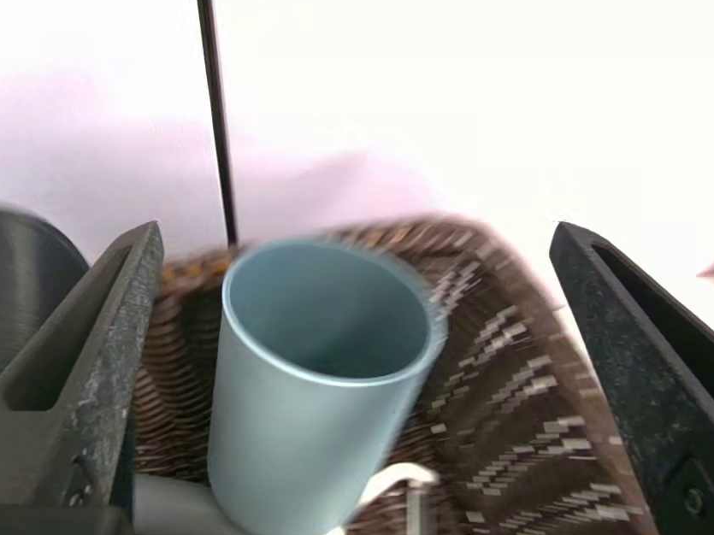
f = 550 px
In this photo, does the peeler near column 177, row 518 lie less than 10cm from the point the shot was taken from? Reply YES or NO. NO
